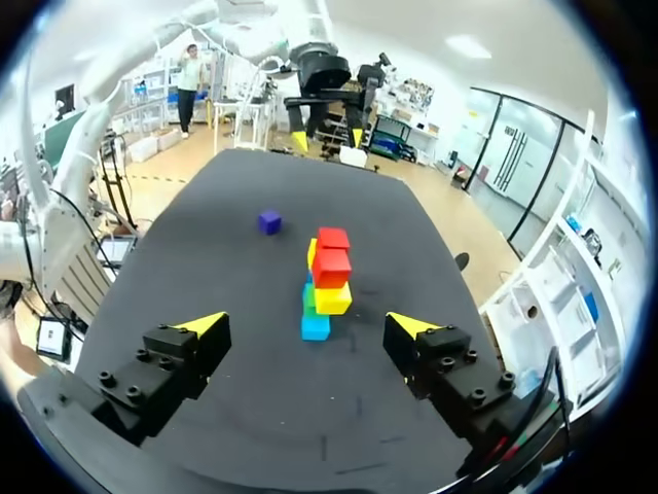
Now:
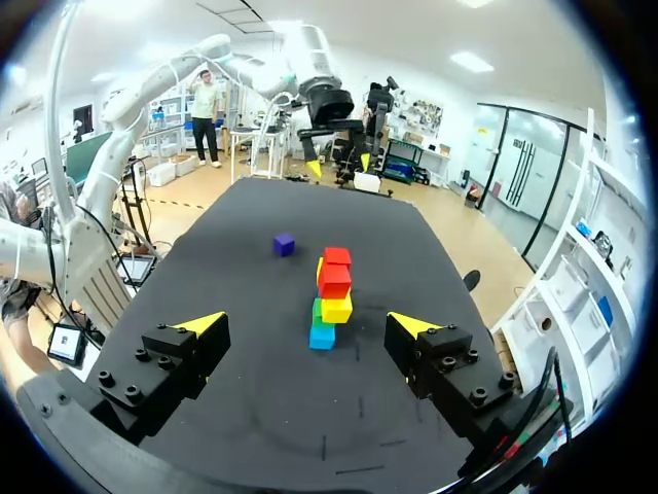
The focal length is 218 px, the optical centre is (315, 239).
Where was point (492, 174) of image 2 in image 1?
[481, 158]
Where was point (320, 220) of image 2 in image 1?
[308, 195]
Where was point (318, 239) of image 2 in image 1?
[305, 215]
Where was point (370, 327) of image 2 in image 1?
[365, 314]
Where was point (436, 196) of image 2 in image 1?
[422, 174]
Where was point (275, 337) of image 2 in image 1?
[264, 328]
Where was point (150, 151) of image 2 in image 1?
[132, 127]
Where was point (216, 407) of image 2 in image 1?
[206, 410]
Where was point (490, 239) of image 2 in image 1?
[476, 221]
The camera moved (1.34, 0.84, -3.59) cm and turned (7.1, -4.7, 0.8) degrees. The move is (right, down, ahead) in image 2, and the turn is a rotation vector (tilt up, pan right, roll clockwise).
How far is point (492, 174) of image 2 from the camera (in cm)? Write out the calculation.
Same point in image 1: (481, 158)
Lens distortion: too large to triangulate
Depth by eye ≈ 313.9 cm
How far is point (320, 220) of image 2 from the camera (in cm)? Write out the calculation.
Same point in image 1: (308, 195)
Lens distortion: small
Without the rotation = (308, 195) rotated by (-7.1, 4.7, -0.8) degrees = (325, 223)
Disparity in x = 325 - 320 = 5 px, too small to triangulate
Depth by eye ≈ 57.6 cm
